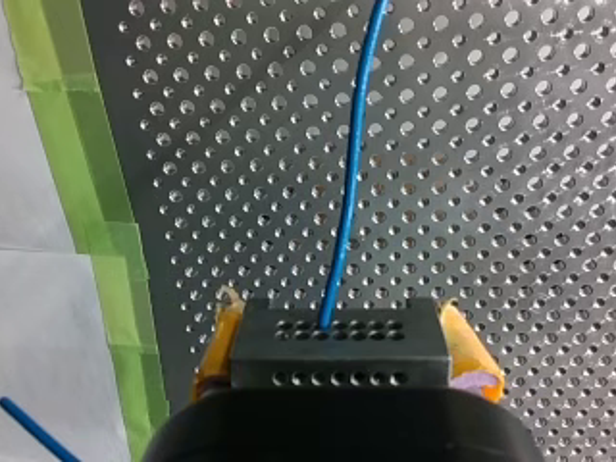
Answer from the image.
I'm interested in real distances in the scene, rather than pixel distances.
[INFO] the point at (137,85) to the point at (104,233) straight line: 114mm
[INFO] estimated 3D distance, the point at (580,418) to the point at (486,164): 227mm
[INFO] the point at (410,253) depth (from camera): 401mm
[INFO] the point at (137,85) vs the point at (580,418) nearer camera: the point at (137,85)
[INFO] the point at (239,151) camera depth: 389mm
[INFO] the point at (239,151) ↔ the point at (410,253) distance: 136mm
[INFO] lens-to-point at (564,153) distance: 358mm
